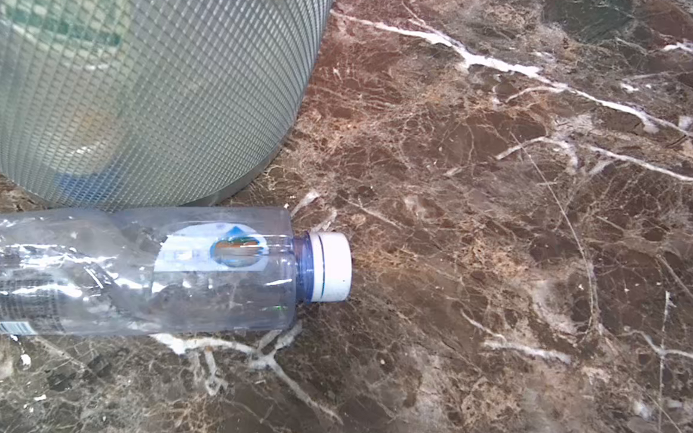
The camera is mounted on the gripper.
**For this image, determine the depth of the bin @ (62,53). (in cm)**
About 10.7 cm.

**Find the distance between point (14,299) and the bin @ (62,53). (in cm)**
Straight line: 9.6 cm.

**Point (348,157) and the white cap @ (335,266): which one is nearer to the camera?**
The white cap @ (335,266) is in front.

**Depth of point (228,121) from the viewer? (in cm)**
Its depth is about 17.8 cm.

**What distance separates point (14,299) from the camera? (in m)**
The camera is 0.137 m from point (14,299).

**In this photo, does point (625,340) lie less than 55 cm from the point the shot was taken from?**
yes

